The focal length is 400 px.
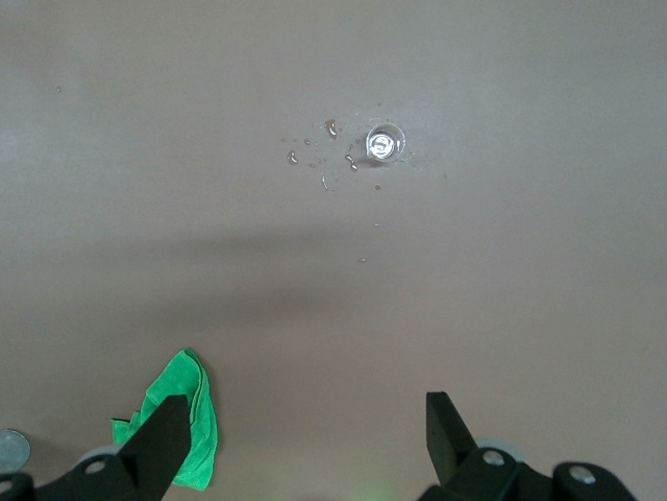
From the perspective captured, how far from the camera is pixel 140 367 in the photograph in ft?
2.13

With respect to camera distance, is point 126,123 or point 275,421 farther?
point 275,421

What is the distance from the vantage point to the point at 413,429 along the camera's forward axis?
66.8 centimetres

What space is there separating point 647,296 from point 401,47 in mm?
533

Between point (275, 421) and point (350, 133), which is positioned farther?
point (275, 421)

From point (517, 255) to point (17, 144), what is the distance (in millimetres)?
763

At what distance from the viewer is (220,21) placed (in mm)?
555

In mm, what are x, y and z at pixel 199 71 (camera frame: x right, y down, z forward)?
(-193, -255, 567)

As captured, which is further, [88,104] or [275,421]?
[275,421]

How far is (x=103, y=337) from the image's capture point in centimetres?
64.2

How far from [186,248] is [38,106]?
29.0 centimetres

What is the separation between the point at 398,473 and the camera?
68.3 cm

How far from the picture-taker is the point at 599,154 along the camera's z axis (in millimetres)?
581

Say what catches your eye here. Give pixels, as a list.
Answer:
- clear cup (386,143)

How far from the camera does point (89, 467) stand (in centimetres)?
10.3

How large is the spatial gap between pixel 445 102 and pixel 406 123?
6.1 centimetres

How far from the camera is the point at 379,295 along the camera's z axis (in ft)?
2.05

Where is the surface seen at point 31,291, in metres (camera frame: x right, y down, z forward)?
(-0.479, 0.062, 0.629)
